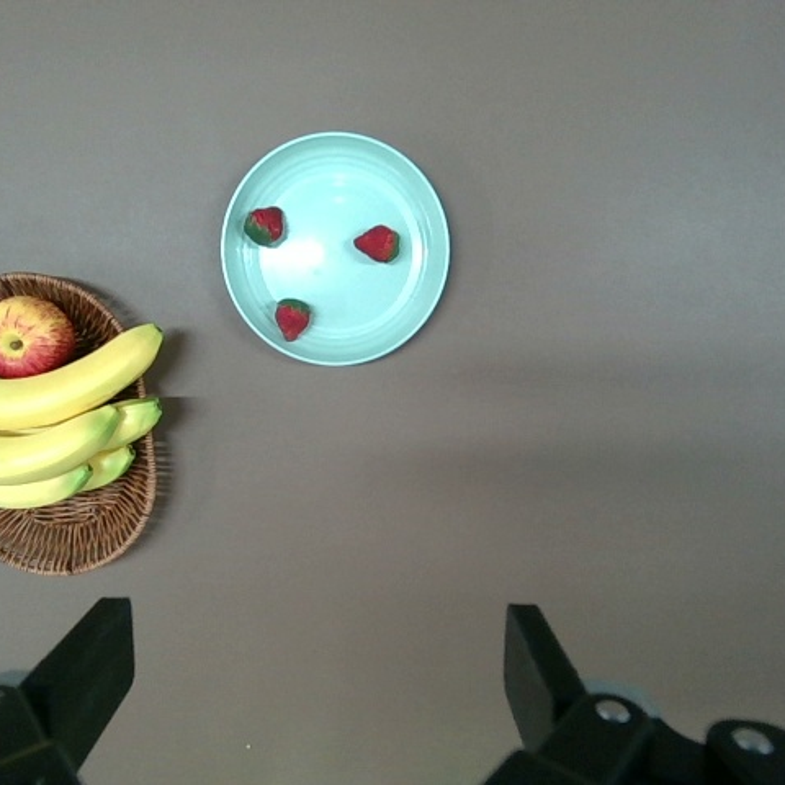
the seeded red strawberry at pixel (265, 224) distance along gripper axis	391 mm
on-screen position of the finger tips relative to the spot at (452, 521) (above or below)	below
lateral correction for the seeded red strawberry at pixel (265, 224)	left
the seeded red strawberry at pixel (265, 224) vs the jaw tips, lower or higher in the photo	higher
